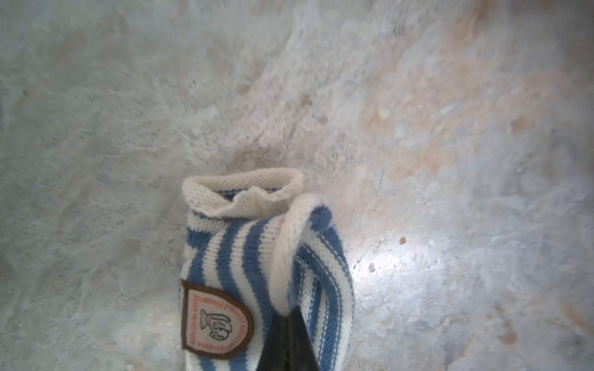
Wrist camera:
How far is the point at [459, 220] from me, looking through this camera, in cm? Its depth is about 12.3 centimeters.
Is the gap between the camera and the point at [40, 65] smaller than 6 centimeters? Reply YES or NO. NO.
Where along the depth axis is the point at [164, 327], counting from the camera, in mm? The camera is 128 millimeters from the point at [164, 327].
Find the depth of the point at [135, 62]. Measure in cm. The point at [135, 62] sits about 11.1 centimeters away.
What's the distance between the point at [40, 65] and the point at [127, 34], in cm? About 4.9 centimeters apart.
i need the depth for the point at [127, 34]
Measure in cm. I'd estimate 10.9 centimeters.
